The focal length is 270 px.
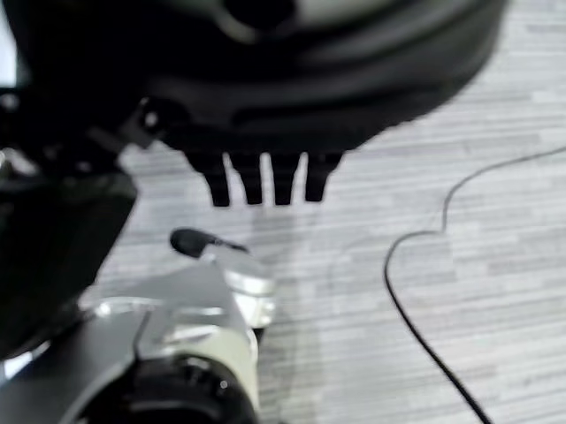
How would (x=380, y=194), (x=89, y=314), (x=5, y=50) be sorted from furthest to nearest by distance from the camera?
1. (x=380, y=194)
2. (x=89, y=314)
3. (x=5, y=50)

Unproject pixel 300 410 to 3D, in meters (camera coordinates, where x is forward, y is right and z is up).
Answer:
(0.613, 0.043, -0.438)

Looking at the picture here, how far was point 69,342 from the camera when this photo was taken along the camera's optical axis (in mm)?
107

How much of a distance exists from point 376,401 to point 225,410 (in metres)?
0.69

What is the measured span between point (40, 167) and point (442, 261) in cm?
77.0

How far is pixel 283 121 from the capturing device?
0.204 feet

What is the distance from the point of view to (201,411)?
0.09 m

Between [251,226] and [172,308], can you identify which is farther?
[251,226]

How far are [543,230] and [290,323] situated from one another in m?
0.70

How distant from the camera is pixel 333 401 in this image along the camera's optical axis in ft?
2.03

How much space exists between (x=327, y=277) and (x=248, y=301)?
0.35 meters

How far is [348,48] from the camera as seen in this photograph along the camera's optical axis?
1.85 inches

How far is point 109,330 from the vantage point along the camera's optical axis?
0.11 metres

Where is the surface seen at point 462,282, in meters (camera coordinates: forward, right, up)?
(0.665, 0.453, -0.155)

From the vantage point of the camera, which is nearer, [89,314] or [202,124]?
[202,124]

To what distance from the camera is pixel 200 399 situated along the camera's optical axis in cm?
8.9

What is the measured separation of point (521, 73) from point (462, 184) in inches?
15.08

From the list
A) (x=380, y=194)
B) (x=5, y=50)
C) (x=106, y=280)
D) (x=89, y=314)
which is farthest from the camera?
(x=380, y=194)

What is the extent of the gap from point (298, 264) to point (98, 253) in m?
0.58

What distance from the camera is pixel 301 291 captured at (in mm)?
642

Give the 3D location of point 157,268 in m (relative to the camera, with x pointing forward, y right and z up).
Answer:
(0.608, -0.283, -0.111)

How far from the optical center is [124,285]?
0.60 m

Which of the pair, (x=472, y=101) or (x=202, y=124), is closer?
(x=202, y=124)
